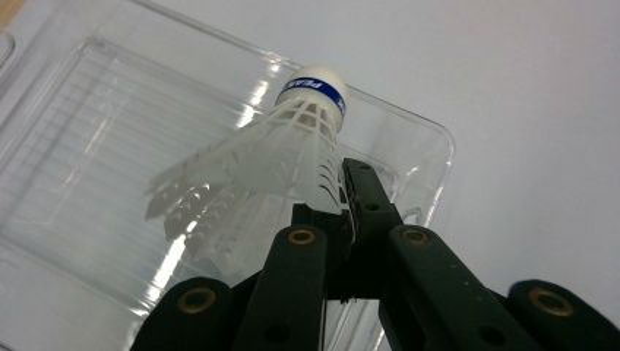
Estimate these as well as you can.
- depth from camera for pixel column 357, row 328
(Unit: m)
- 0.193 meters
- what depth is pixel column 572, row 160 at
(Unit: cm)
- 21.5 centimeters
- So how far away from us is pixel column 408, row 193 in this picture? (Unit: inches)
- 8.2 inches
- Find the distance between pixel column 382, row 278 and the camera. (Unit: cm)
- 8.2 centimeters
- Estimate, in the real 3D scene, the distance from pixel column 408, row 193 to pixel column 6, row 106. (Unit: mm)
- 282 millimeters
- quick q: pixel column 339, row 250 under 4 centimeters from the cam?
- nope
